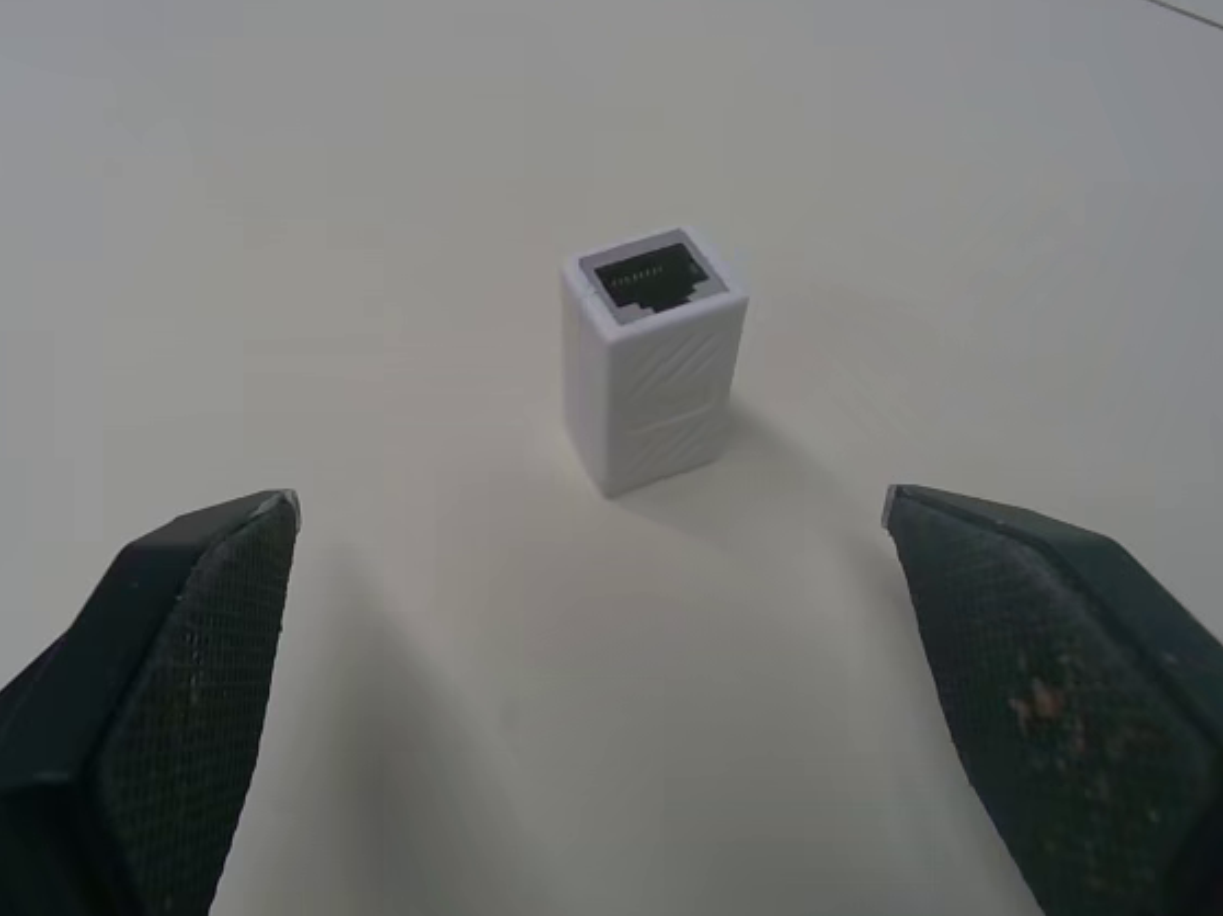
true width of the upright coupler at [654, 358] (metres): 0.022
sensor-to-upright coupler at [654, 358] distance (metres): 0.105
